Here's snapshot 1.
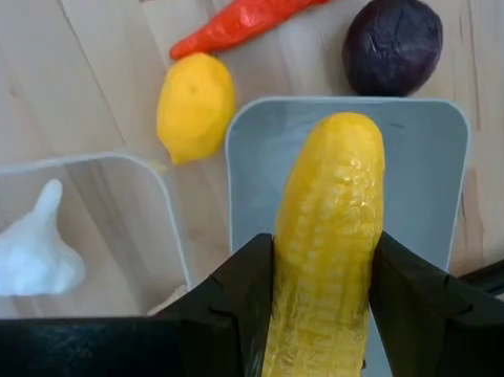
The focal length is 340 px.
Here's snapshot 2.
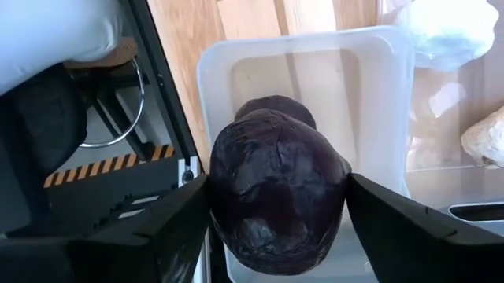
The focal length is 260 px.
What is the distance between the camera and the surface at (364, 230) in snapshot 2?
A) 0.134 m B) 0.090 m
B)
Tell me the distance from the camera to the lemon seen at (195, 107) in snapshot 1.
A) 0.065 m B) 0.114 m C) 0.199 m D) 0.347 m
C)
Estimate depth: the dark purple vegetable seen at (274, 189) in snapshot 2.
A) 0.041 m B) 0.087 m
B)
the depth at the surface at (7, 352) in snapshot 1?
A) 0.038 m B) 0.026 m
A)
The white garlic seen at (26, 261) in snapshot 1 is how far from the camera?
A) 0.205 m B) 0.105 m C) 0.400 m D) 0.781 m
A)
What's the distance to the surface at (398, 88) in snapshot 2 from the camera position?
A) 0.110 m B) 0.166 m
B)
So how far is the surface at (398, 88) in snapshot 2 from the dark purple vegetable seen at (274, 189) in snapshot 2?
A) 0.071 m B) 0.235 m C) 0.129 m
C)
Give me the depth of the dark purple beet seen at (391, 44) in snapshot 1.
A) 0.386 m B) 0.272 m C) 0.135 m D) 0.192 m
D)
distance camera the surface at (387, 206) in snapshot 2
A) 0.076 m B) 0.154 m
A)
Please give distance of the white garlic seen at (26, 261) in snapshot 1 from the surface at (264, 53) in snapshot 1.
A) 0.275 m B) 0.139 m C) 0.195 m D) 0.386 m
C)
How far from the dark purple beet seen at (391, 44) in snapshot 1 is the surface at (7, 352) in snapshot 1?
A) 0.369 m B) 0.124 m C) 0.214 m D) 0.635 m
C)
